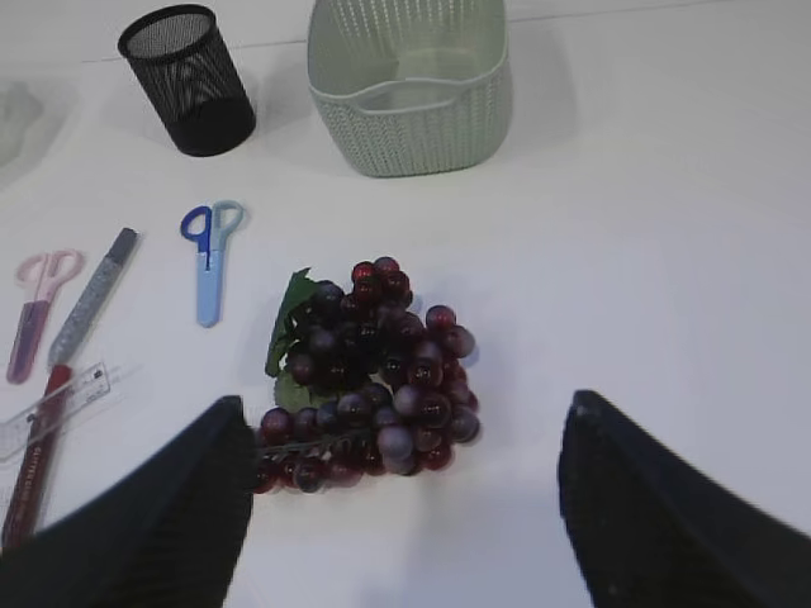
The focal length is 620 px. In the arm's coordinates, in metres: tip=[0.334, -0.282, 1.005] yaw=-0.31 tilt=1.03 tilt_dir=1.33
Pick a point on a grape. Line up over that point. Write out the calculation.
Grape: at (458, 341)
Going straight down, the gripper lands at: (452, 591)
Gap right in the picture ≈ 0.012 m
Gap up in the picture ≈ 0.122 m
Picture right, in the arm's axes = (cos(yaw), sin(yaw)) = (cos(-0.31), sin(-0.31)) = (0.952, -0.305)
Picture up, in the arm's axes = (-sin(yaw), cos(yaw)) = (0.305, 0.952)
Move = gap right * picture right + gap up * picture up = 0.012 * (0.952, -0.305) + 0.122 * (0.305, 0.952) = (0.049, 0.112) m
New position = tip + move = (0.334, -0.282) + (0.049, 0.112) = (0.383, -0.170) m
Length of the move = sqrt(0.049^2 + 0.112^2) = 0.122 m
Lined up already (within 0.02 m)? 0.122 >= 0.02, so no
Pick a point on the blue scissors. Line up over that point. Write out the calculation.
Blue scissors: at (216, 233)
Going straight down, the gripper lands at: (452, 591)
Gap right in the picture ≈ -0.172 m
Gap up in the picture ≈ 0.266 m
Picture right, in the arm's axes = (cos(yaw), sin(yaw)) = (cos(-0.31), sin(-0.31)) = (0.952, -0.305)
Picture up, in the arm's axes = (-sin(yaw), cos(yaw)) = (0.305, 0.952)
Move = gap right * picture right + gap up * picture up = -0.172 * (0.952, -0.305) + 0.266 * (0.305, 0.952) = (-0.083, 0.306) m
New position = tip + move = (0.334, -0.282) + (-0.083, 0.306) = (0.251, 0.024) m
Length of the move = sqrt((-0.083)^2 + 0.306^2) = 0.317 m
Lined up already (within 0.02 m)? 0.317 >= 0.02, so no
